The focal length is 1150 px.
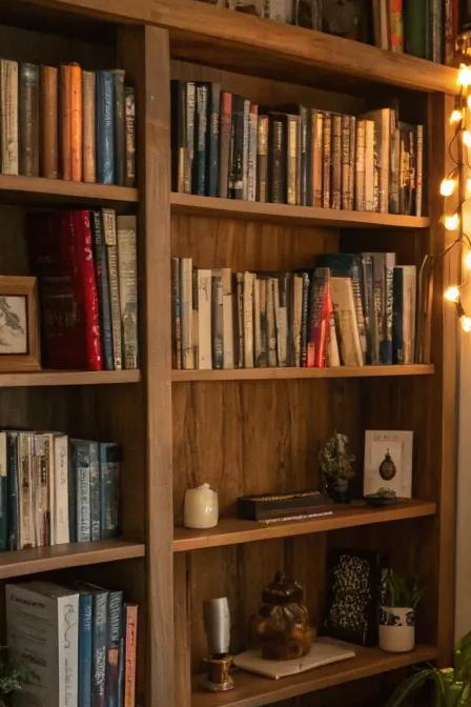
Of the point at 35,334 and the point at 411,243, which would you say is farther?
the point at 411,243

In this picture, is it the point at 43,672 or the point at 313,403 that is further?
the point at 313,403

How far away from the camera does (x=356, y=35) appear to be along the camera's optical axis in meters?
3.09

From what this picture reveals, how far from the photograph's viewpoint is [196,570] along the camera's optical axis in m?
3.03

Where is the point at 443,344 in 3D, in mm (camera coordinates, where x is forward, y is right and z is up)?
(3205, 583, 24)

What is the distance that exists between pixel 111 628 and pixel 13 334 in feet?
2.26

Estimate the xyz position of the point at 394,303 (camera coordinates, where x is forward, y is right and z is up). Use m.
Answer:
(3.18, 0.44, 0.14)

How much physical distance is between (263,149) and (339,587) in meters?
1.26

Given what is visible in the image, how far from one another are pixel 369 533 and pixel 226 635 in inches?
27.7

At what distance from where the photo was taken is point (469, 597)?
3251mm

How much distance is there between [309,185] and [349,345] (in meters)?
0.43

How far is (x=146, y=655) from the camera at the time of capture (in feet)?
8.63

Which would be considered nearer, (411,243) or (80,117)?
(80,117)

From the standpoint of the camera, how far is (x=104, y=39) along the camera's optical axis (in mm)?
2766

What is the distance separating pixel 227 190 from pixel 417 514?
1051 millimetres

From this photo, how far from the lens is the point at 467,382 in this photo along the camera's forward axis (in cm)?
326

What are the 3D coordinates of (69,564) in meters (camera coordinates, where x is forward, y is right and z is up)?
(2.49, -0.35, -0.45)

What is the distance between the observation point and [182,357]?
2.74 meters

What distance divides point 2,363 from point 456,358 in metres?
1.39

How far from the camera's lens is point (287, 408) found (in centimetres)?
323

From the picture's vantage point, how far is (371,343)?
10.3ft
